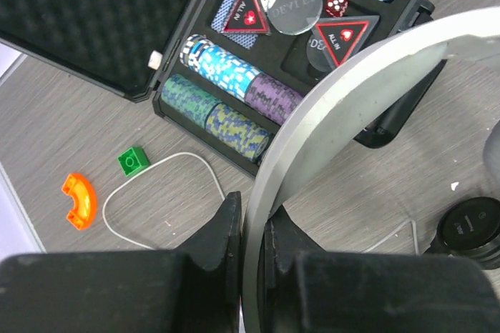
Checking the green brick against the poker-chip case, the one with less depth is the poker-chip case.
